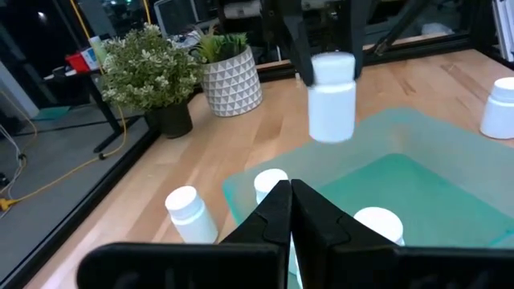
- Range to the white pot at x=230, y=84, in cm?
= 53.9
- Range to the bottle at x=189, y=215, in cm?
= 27.3
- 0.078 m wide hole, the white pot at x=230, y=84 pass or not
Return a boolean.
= False
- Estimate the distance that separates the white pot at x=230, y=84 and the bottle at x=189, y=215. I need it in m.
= 0.334
